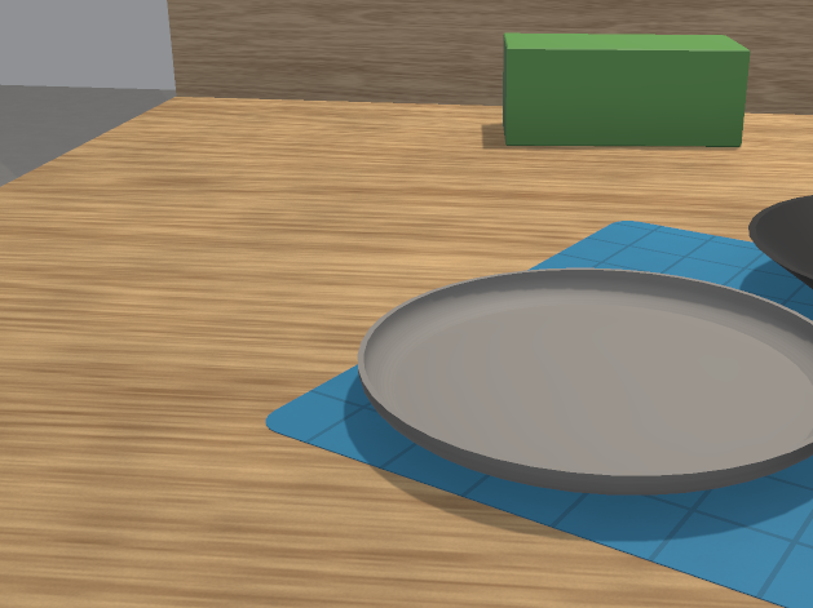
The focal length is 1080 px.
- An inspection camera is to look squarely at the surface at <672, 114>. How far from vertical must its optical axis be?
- 90 degrees.
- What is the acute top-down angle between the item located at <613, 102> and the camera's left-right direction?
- 3 degrees.
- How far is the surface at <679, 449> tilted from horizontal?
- 0 degrees.
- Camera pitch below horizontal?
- 21 degrees.
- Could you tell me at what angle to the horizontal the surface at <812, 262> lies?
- 27 degrees.
